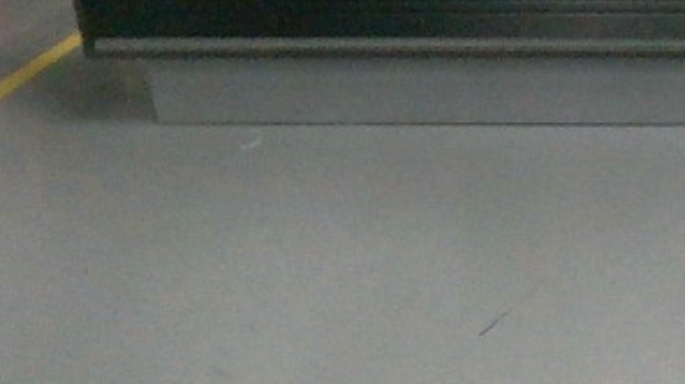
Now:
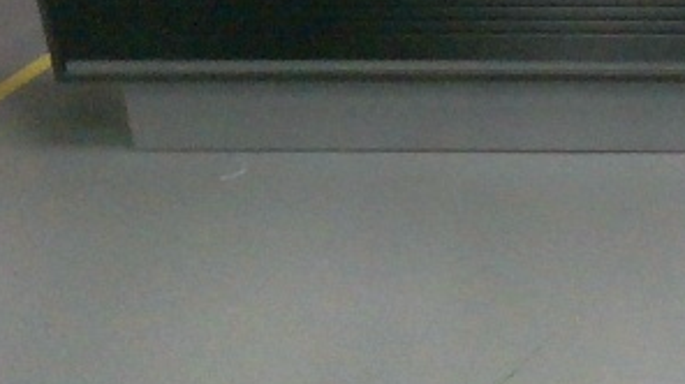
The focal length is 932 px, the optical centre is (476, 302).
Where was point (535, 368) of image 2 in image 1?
[531, 309]
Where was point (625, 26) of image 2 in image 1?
[616, 6]
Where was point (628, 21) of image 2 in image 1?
[618, 1]
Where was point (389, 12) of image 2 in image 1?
out of view
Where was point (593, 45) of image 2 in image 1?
[586, 23]
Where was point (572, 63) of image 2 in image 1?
[566, 40]
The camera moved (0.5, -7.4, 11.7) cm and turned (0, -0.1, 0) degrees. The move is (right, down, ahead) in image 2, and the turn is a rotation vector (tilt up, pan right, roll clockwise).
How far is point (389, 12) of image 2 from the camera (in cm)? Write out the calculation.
Match in image 1: out of view, so can't triangulate
Depth: about 157.3 cm
